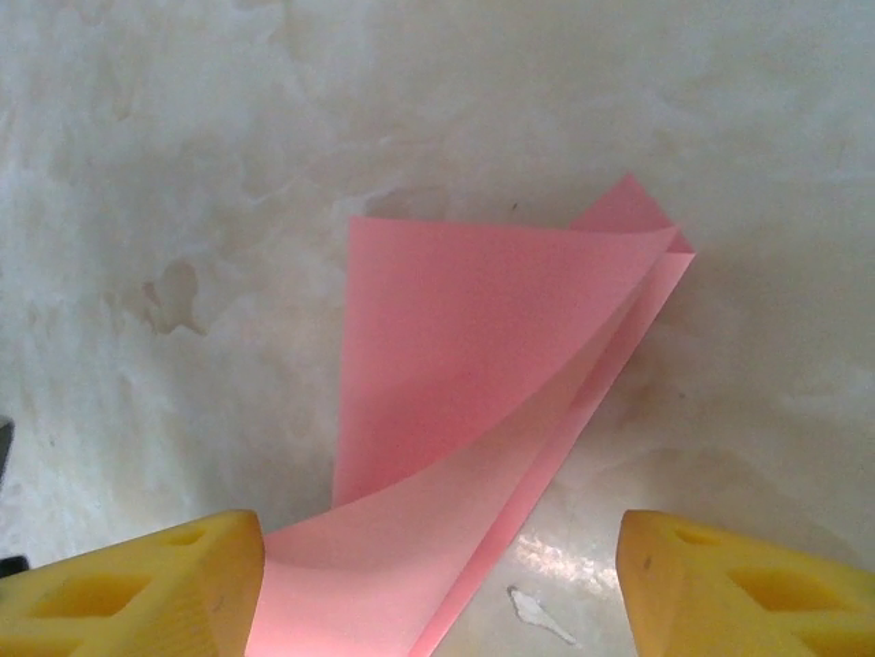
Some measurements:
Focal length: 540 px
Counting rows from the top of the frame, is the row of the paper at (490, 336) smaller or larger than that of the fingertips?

Smaller.

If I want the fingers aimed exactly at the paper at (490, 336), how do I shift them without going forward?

0.4 inches to the right, 0.8 inches up.

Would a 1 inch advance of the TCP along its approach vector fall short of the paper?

Yes.

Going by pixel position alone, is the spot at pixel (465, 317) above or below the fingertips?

Above.

